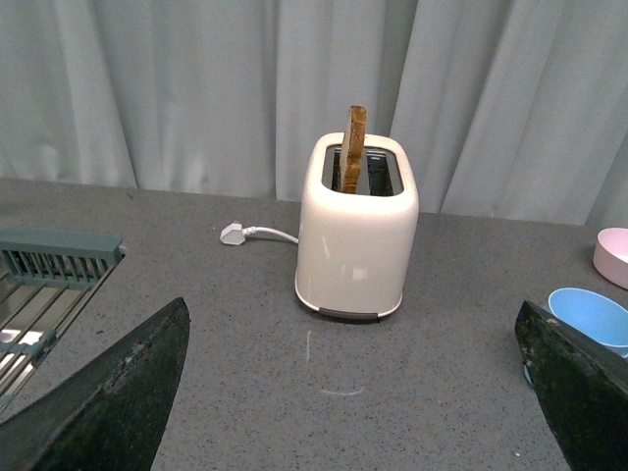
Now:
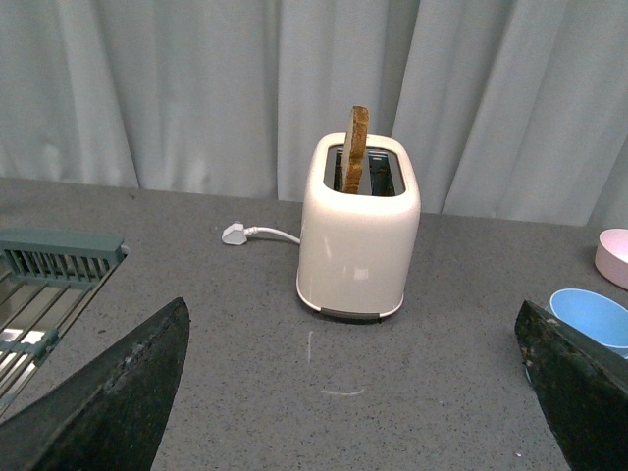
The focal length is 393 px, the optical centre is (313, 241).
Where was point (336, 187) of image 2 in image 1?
[334, 187]
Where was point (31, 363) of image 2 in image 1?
[29, 364]
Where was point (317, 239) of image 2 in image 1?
[315, 239]
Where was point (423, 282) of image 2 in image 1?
[422, 281]
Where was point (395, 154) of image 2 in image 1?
[394, 153]
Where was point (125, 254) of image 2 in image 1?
[123, 254]
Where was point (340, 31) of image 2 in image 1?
[338, 31]
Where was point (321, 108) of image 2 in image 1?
[319, 108]
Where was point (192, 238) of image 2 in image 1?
[191, 239]
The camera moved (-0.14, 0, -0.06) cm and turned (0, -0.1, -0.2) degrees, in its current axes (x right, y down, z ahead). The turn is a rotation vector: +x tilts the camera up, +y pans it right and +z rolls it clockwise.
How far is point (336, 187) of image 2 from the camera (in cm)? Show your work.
Match in image 1: (334, 187)
Lens distortion: small
With the camera's turn undone = (334, 187) rotated by (0, 0.1, 0.2) degrees = (335, 187)
Shift in x = 335 − 336 = -1 px, too small to triangulate
Depth ≈ 45.2 cm
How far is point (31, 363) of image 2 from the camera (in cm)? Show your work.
Match in image 1: (29, 364)
Lens distortion: small
With the camera's turn undone = (29, 364) rotated by (0, 0.1, 0.2) degrees = (30, 363)
Shift in x = 30 − 31 = -1 px, too small to triangulate
Depth ≈ 46.0 cm
